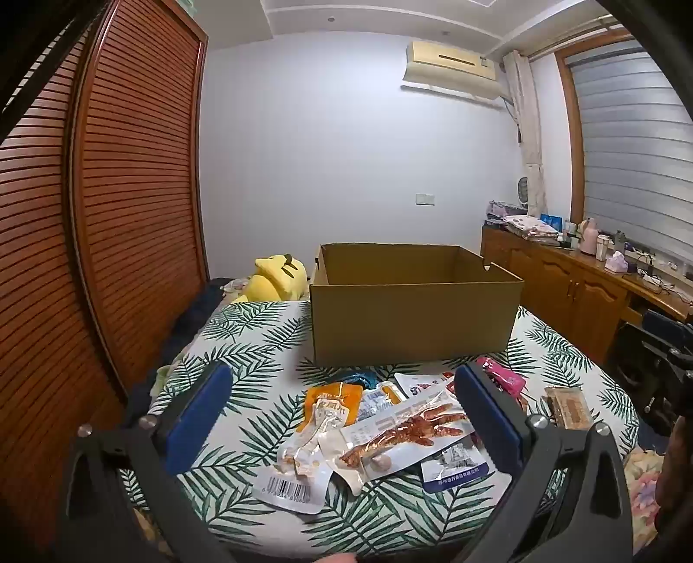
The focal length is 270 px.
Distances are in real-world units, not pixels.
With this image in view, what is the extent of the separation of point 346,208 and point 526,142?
1686 millimetres

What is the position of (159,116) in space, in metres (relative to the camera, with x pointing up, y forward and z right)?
(0.633, 0.644, -0.682)

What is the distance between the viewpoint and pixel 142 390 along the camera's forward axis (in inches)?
20.82

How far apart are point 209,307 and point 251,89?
184.5 centimetres

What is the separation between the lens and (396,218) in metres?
2.130

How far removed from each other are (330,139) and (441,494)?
2178 millimetres

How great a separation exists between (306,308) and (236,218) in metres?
1.807

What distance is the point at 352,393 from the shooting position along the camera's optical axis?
28.9cm

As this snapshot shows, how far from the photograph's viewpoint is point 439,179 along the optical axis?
202.0 centimetres

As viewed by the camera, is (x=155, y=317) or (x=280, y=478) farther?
(x=155, y=317)

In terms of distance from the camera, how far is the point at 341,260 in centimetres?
54.2

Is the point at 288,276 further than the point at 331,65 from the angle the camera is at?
No

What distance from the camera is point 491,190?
2.060 metres

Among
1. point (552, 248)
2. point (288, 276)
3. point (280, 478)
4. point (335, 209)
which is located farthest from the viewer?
point (335, 209)

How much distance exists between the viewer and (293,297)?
111.0cm

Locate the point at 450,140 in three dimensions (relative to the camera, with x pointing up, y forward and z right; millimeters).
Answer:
(1261, 1898, 908)

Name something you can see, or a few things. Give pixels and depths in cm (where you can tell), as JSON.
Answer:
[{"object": "orange packet", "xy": [334, 401], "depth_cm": 26.9}, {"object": "pink packet", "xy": [503, 377], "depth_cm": 27.0}, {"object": "louvred wooden wardrobe", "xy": [108, 195]}, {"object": "clear chicken-foot packet", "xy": [403, 433]}, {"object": "leaf-print cloth", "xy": [251, 347], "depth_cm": 40.6}, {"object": "yellow plush toy", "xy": [277, 277], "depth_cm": 102.0}]

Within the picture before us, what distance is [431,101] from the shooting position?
1.768m
